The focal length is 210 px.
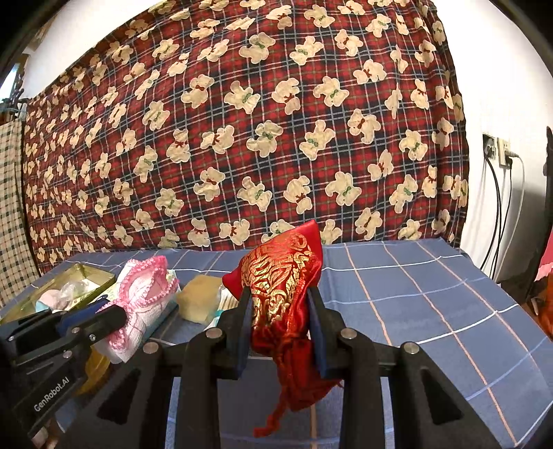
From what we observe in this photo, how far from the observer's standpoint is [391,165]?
391 mm

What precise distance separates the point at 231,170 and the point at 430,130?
1.523 ft

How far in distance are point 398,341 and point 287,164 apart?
1.203 feet

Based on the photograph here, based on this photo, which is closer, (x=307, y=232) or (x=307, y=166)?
(x=307, y=232)

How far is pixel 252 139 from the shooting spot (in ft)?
1.264

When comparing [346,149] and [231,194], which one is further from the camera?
[231,194]

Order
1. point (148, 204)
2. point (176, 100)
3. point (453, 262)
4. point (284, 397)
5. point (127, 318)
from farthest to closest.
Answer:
point (148, 204)
point (176, 100)
point (453, 262)
point (127, 318)
point (284, 397)

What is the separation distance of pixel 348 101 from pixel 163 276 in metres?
0.435

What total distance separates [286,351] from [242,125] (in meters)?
0.405

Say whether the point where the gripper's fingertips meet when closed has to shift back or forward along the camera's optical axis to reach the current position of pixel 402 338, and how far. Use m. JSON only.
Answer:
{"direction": "forward", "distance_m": 0.060}

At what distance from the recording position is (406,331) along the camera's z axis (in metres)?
0.198

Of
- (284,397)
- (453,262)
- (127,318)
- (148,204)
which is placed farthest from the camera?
(148,204)

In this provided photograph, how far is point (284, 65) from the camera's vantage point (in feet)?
1.078

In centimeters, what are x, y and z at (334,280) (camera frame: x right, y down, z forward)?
(8.7, 6.8, 32.4)

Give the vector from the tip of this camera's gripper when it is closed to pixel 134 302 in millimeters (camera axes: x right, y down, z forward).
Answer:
(-119, 16, 9)

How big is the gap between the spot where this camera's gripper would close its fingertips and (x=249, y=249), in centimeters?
34.4

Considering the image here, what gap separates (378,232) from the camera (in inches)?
17.68

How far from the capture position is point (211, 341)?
0.071m

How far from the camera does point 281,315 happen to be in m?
0.098

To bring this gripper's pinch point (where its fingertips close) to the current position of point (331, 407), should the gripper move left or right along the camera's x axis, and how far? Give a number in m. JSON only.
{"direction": "right", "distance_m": 0.042}

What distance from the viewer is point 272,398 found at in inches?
5.79

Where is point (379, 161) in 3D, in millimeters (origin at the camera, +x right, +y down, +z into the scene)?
(206, -157, 382)

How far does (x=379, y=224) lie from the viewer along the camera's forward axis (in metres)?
0.441

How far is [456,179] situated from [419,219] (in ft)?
0.468

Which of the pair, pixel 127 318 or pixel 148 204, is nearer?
pixel 127 318

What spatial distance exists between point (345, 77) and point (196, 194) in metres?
0.410

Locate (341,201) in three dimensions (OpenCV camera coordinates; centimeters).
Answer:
(13.2, -7.6, 43.0)
